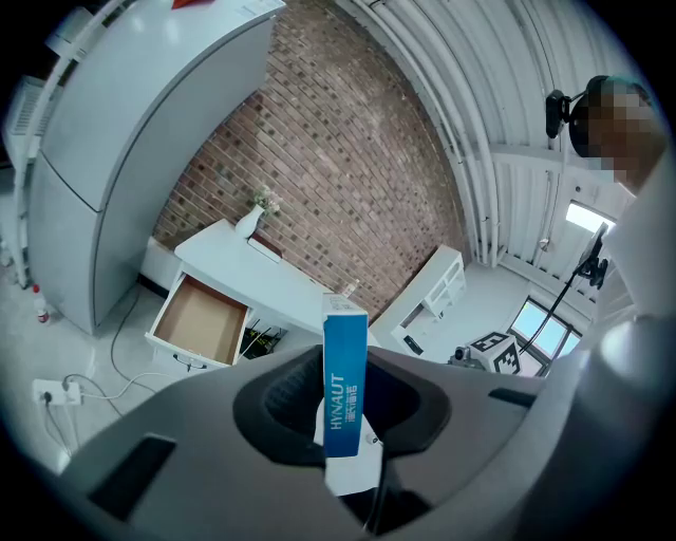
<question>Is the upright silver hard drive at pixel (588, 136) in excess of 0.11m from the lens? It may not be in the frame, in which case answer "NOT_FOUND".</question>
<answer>NOT_FOUND</answer>
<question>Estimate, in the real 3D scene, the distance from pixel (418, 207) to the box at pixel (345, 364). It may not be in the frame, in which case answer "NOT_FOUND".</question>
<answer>Best guess: 1.80m.</answer>
